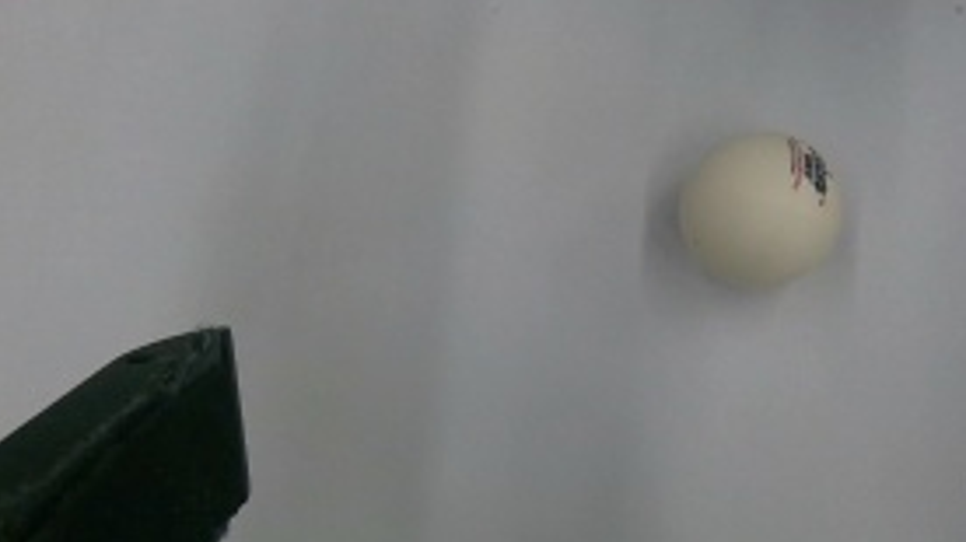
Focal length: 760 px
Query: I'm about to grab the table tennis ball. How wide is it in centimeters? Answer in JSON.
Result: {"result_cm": 3.8}
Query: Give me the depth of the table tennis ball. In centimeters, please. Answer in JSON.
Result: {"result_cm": 18.1}
